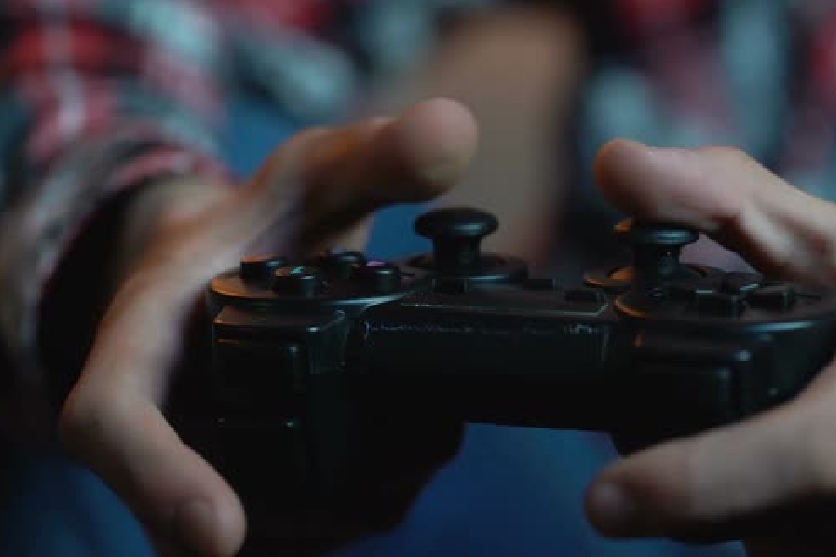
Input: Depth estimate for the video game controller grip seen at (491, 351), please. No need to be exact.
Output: 14in
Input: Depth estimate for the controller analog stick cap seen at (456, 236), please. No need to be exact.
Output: 15in
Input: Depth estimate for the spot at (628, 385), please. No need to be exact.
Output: 13in
